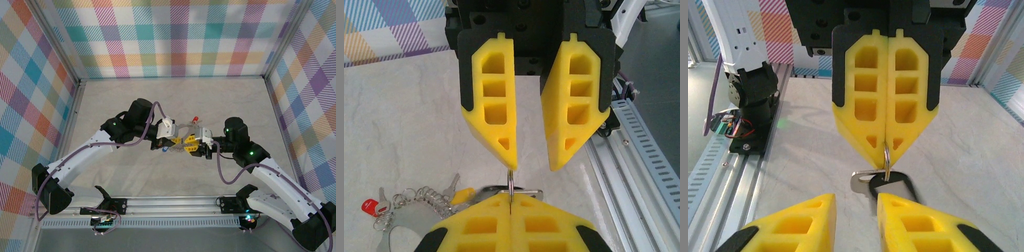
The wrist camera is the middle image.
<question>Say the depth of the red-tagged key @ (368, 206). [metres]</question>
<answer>0.369 m.</answer>
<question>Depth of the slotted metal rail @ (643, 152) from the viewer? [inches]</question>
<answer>14.7 in.</answer>
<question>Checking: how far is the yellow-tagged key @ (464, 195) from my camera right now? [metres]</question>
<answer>0.361 m.</answer>
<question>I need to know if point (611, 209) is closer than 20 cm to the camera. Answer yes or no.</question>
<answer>No.</answer>
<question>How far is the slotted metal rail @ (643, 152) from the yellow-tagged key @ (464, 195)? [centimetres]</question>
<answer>33.3 cm.</answer>
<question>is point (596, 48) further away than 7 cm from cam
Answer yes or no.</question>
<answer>Yes.</answer>
